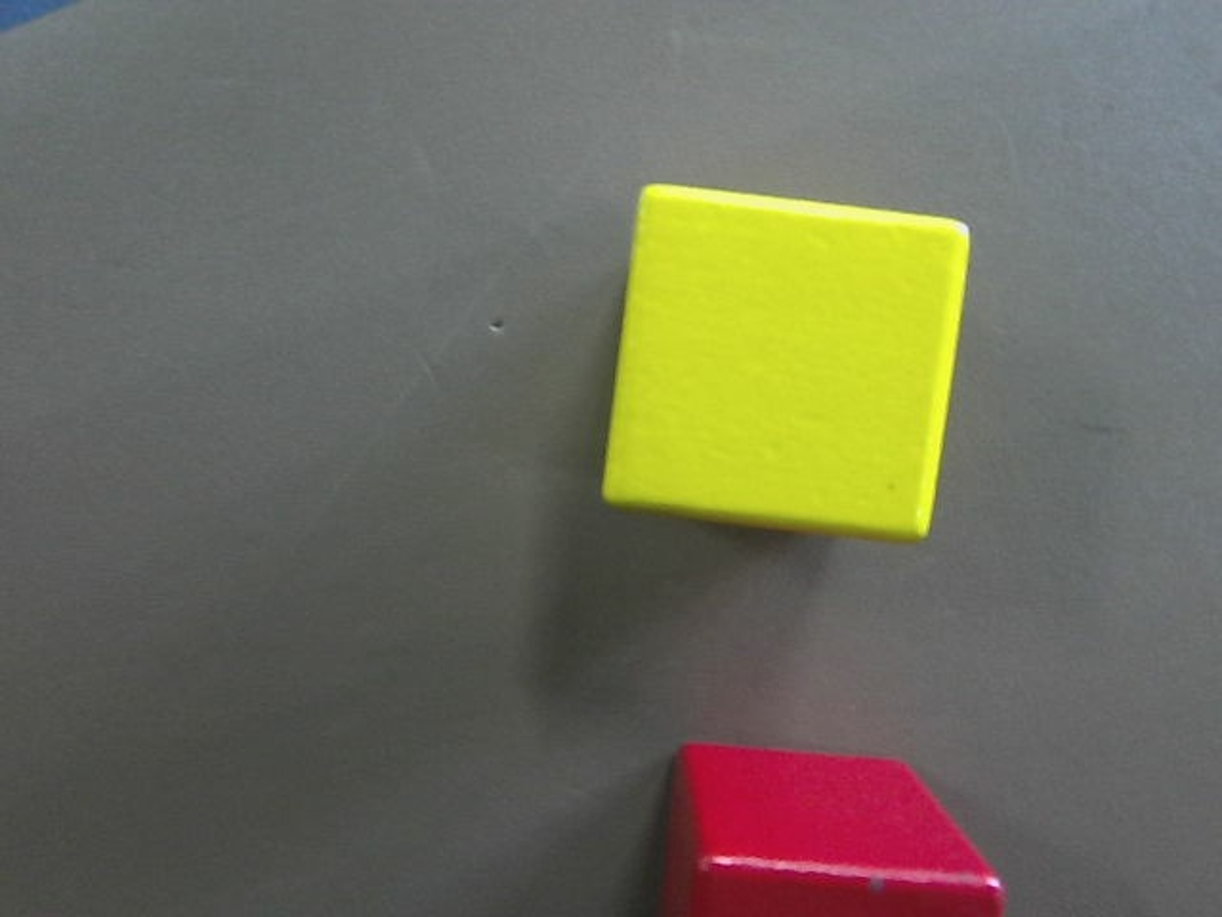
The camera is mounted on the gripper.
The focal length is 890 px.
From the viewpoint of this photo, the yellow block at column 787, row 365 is 13 cm away.
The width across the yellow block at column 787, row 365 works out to 5 cm.
